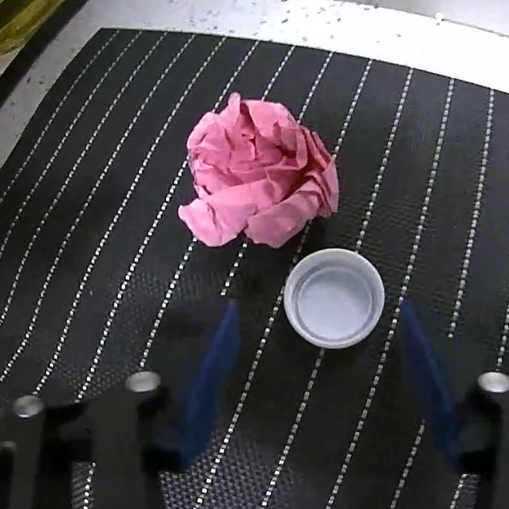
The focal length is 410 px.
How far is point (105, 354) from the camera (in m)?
0.134
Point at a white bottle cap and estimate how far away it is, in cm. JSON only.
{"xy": [334, 307], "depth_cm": 12.7}
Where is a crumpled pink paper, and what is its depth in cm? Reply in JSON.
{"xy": [260, 172], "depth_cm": 13.3}
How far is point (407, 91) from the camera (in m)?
0.177
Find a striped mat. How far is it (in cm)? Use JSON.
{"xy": [481, 187], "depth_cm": 15.3}
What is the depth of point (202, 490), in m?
0.111
